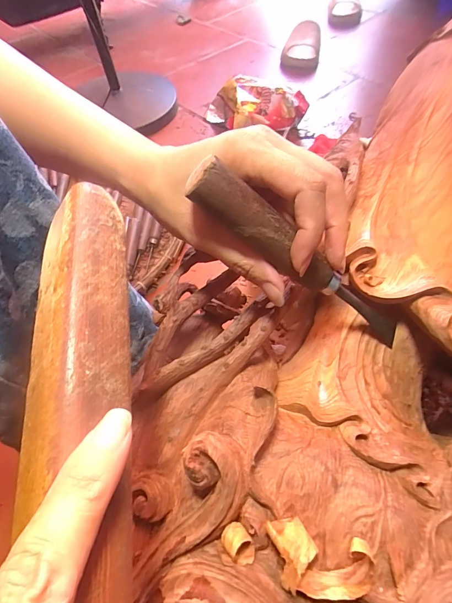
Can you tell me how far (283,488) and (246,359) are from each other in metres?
0.074

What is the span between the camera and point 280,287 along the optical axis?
7.70 inches

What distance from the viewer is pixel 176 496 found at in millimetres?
199

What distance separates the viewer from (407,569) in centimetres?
15.5

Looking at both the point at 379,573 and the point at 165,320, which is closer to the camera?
the point at 379,573

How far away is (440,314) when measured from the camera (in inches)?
8.13

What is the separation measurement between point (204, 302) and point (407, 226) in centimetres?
15.5

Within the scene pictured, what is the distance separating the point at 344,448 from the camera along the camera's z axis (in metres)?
0.185

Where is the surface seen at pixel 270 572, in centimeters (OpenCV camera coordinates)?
(2.1, 12.6, 16.2)

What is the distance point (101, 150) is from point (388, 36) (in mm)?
1174

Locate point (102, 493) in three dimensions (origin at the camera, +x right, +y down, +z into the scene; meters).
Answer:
(-0.033, 0.052, 0.094)

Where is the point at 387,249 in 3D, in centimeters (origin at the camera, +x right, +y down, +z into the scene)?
(11.5, -3.7, 24.7)

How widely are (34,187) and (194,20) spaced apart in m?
1.322

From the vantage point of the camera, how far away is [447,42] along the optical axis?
30.2cm

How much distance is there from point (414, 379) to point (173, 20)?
4.764 feet

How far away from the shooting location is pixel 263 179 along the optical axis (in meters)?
0.175

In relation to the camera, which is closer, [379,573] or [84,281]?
[84,281]

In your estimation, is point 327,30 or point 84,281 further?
point 327,30

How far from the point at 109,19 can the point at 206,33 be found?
35.0cm

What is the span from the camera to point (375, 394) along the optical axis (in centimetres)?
21.9

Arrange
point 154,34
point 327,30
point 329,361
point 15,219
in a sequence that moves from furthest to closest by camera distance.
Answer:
point 154,34 → point 327,30 → point 329,361 → point 15,219

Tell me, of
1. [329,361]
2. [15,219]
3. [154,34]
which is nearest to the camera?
[15,219]

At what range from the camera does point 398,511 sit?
0.164m
